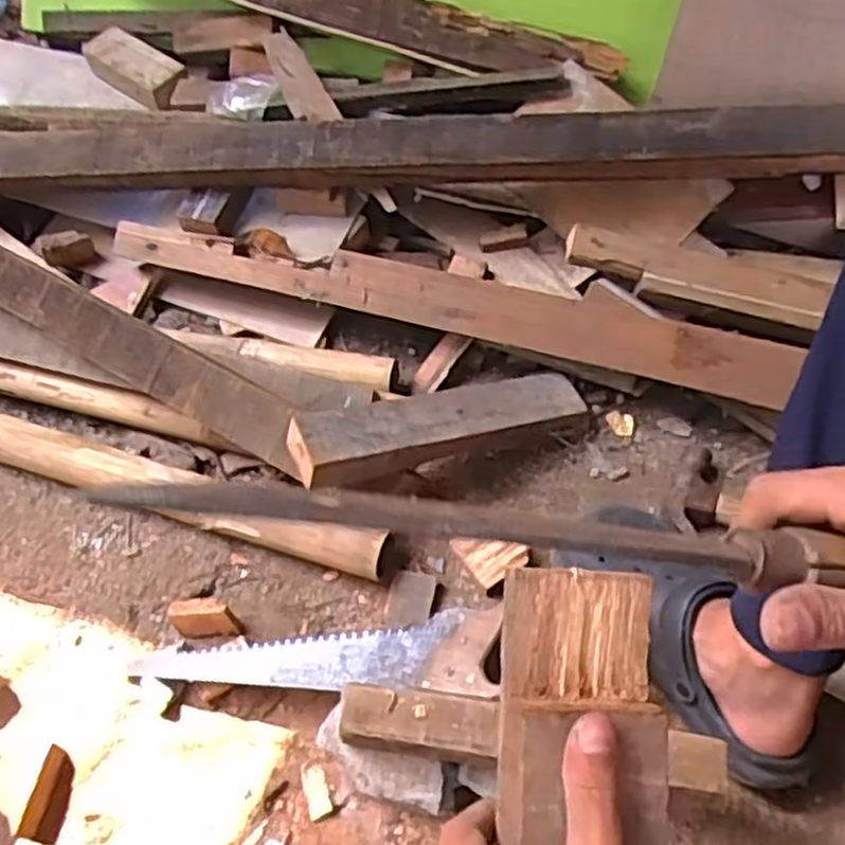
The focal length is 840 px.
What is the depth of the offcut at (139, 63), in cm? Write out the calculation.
Edges: (84, 43), (172, 93)
Physical size ≈ 13.5 cm
Size in pixels = √((172 − 84)² + (93 − 43)²) = 101 px
Depth = focal length × physical size ÷ size in pixels = 840 × 13.5 ÷ 101 = 112.3 cm
